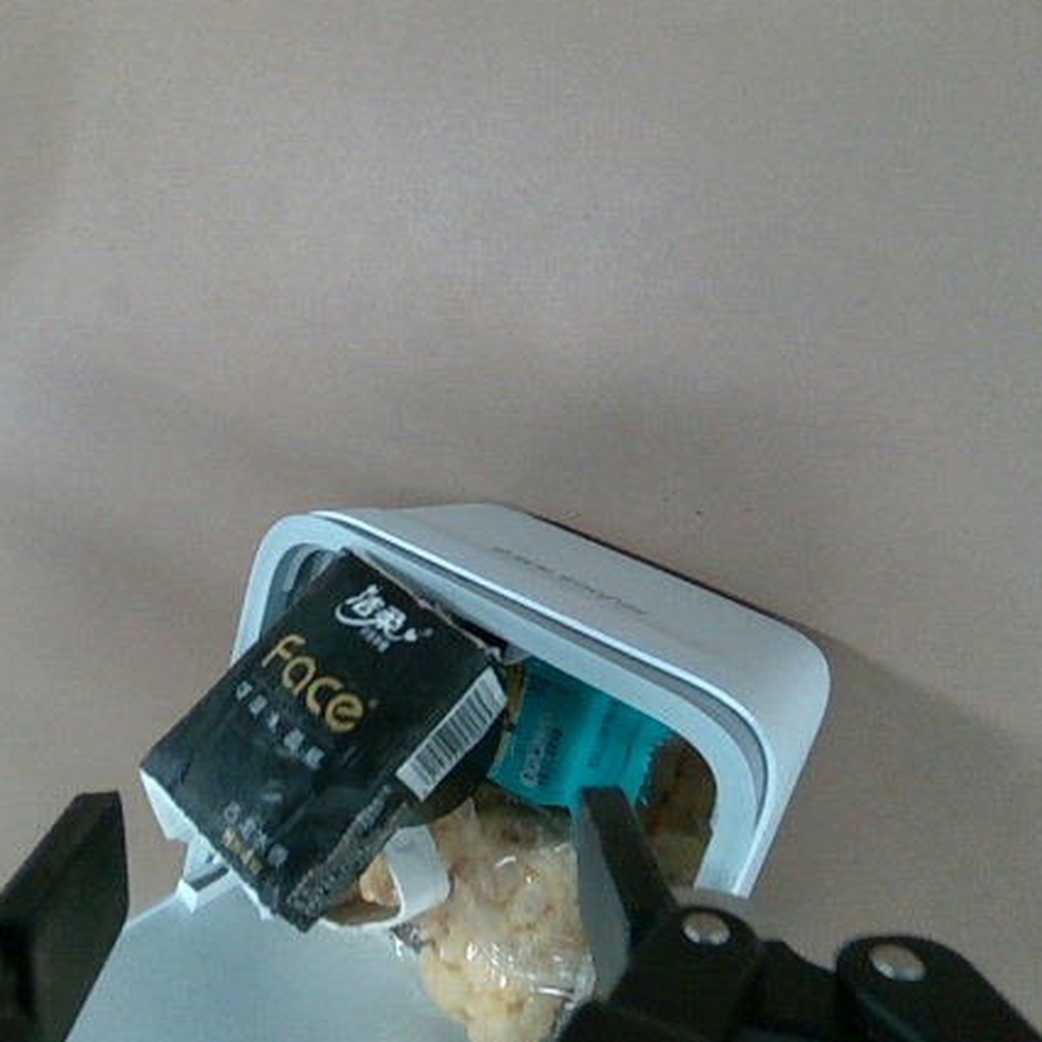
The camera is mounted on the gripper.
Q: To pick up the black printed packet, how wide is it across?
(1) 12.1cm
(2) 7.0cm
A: 2
